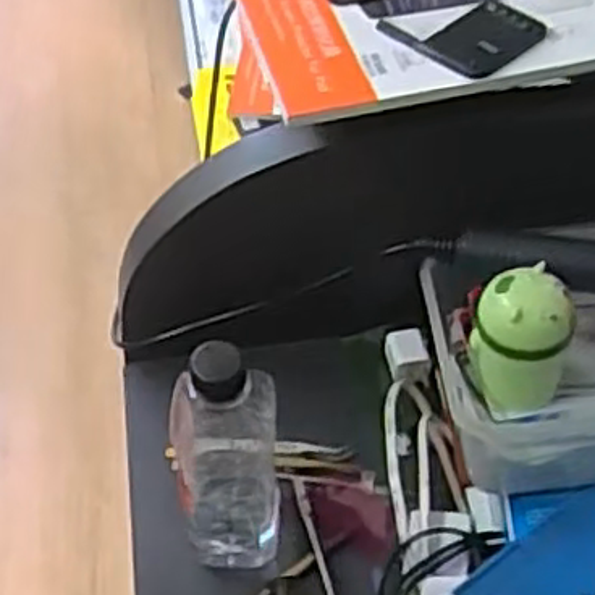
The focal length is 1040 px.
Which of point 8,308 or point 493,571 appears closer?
point 493,571

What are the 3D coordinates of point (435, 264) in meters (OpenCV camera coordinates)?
(0.089, -0.022, 0.673)

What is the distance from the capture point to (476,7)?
651 millimetres

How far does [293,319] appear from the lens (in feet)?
2.449

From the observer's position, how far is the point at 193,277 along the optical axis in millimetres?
706

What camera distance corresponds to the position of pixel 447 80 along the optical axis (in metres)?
0.619

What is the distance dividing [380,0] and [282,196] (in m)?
0.141

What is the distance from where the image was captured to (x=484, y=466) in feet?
2.069

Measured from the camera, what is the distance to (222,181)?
0.662 metres

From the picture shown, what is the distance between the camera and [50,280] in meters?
1.937

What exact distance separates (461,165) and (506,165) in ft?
0.098

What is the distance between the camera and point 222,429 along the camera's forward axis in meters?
0.652

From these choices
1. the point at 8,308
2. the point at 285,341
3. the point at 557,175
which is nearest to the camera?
the point at 557,175

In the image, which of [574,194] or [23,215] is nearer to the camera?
[574,194]

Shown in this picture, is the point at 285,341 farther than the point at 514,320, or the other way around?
the point at 285,341

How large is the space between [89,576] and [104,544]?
0.049 meters

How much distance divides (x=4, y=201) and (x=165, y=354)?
140.7cm

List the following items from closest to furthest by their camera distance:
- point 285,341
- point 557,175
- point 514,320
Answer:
point 514,320
point 557,175
point 285,341

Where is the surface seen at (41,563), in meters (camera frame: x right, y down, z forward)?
(-0.378, 0.391, 1.549)

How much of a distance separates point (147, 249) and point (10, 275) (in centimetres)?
130.7

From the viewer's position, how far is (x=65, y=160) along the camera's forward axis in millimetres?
2141

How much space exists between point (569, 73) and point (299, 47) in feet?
0.543

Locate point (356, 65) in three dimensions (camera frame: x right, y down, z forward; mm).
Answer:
(35, -139, 623)
